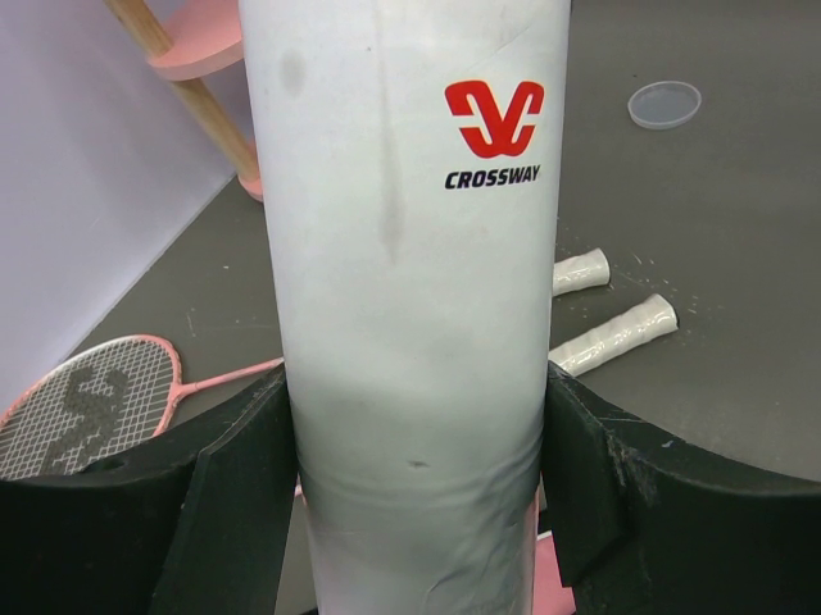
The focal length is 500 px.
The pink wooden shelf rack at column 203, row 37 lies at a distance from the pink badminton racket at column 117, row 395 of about 369 mm.
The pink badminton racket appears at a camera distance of 516 mm.
